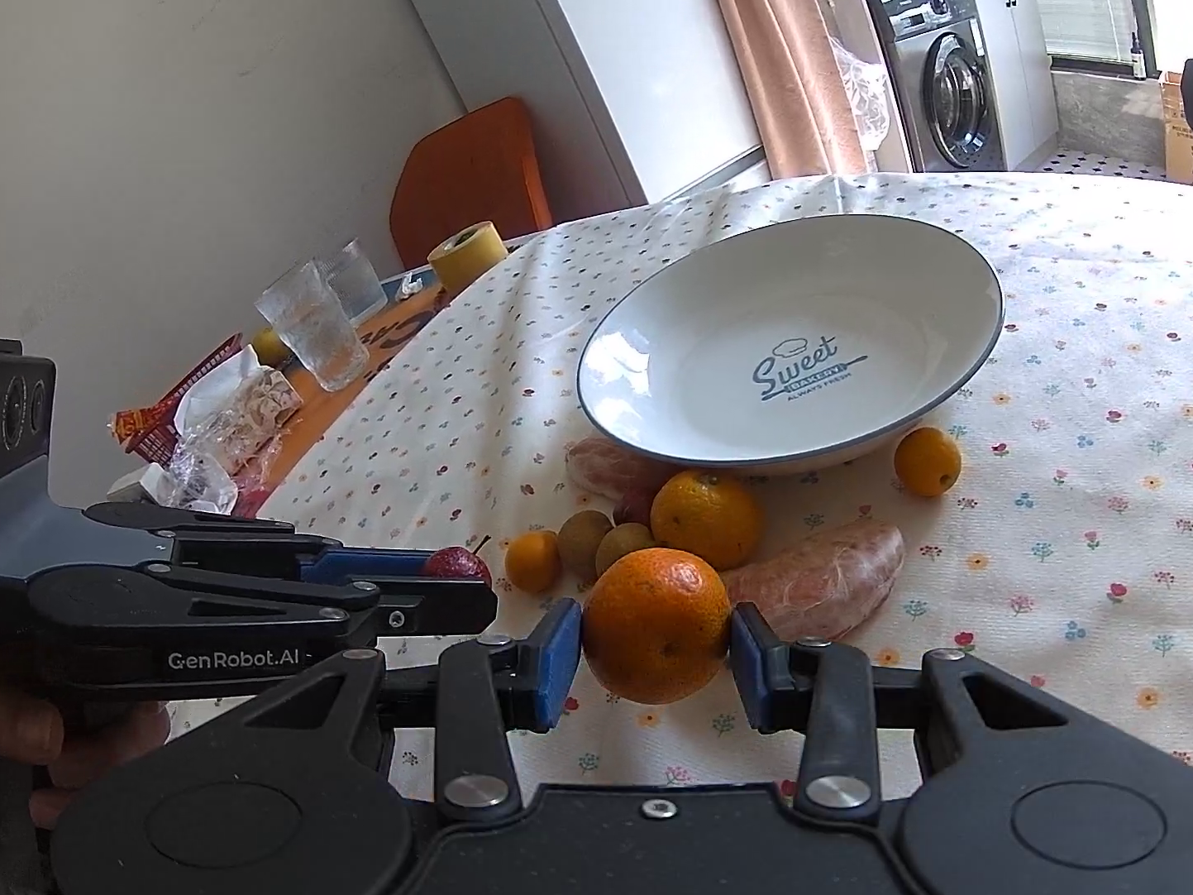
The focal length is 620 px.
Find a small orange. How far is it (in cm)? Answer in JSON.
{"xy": [656, 615], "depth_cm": 12.7}
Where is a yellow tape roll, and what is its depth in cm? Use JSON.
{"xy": [473, 252], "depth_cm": 58.4}
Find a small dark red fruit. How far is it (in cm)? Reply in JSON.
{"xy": [455, 562], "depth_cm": 19.2}
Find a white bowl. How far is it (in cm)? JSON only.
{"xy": [780, 350], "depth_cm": 30.9}
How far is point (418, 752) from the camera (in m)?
0.213
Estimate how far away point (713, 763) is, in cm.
17.5
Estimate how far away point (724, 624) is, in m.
0.130
